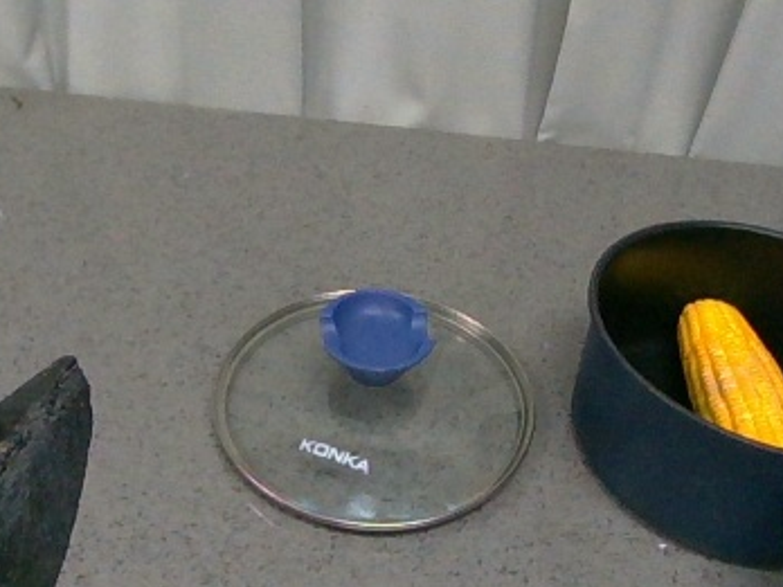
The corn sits 36.9 centimeters from the gripper's fingertips.
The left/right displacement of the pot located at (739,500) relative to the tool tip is 14.6 centimeters to the right.
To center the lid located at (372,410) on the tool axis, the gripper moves 1.1 centimeters to the left and 25.5 centimeters down.
